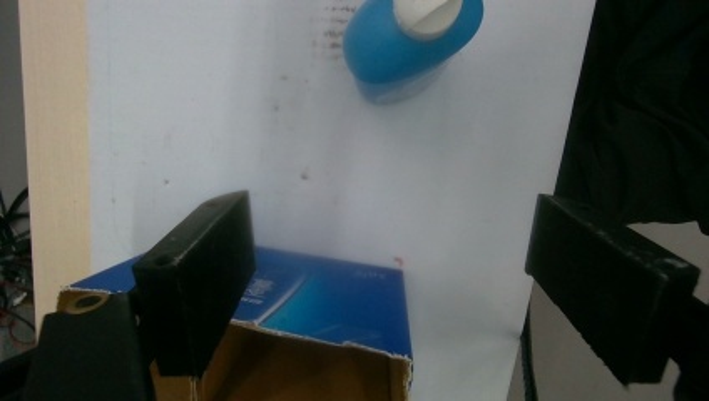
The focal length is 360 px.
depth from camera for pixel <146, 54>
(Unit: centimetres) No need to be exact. 38 centimetres
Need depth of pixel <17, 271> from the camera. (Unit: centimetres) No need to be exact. 118 centimetres
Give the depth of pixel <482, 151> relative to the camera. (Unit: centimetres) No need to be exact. 37 centimetres
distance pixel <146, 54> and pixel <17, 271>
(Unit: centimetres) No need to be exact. 126 centimetres
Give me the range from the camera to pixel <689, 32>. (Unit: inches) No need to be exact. 16 inches
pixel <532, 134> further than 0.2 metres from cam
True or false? true
